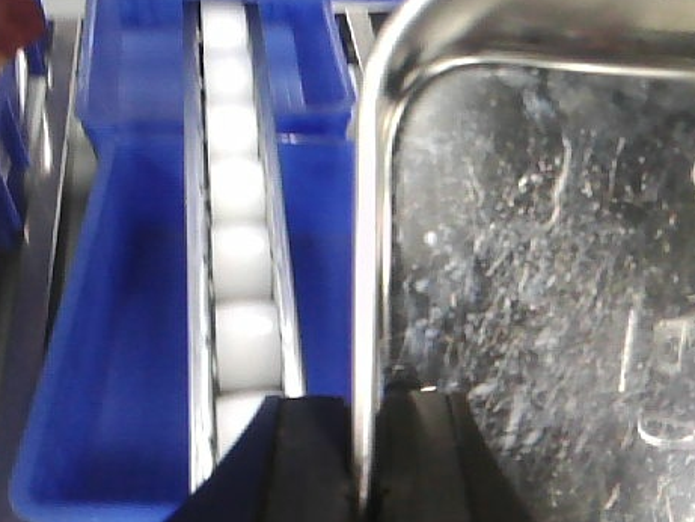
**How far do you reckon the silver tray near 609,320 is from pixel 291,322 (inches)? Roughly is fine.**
roughly 5 inches

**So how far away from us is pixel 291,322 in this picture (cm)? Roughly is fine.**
Somewhere near 27 centimeters.

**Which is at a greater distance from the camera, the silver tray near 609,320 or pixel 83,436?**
Pixel 83,436 is more distant.

